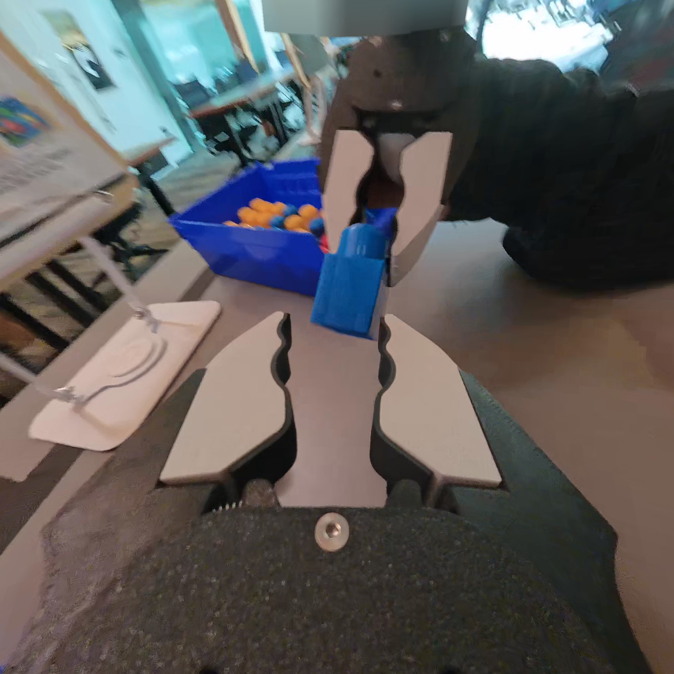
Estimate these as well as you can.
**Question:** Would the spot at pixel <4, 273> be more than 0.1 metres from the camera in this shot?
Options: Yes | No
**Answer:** Yes

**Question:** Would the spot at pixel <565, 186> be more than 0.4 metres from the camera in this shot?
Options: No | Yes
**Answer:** No

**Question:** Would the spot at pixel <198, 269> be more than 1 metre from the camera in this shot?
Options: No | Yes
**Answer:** No

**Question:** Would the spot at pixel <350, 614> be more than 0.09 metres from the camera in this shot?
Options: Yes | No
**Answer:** No

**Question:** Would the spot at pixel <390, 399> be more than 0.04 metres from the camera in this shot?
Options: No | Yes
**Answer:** Yes

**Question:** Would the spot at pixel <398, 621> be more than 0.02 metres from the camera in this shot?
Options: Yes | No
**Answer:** Yes

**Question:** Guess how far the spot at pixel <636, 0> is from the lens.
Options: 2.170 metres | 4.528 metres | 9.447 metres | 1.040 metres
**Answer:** 2.170 metres

